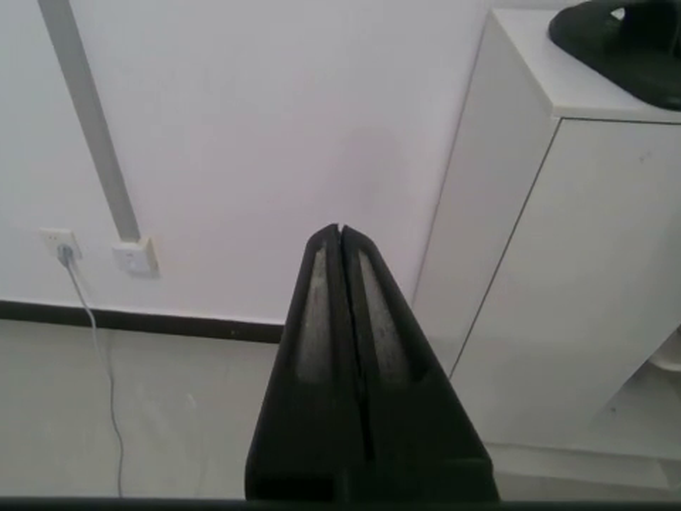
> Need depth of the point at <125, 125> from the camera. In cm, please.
67.1 centimeters.
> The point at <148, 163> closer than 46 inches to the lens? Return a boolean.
True
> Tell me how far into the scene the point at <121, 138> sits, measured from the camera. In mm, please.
684 millimeters.
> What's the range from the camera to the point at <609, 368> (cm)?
63.5 centimeters.
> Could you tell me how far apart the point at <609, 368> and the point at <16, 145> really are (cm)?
92.9 centimeters.
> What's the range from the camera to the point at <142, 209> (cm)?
76.3 centimeters.
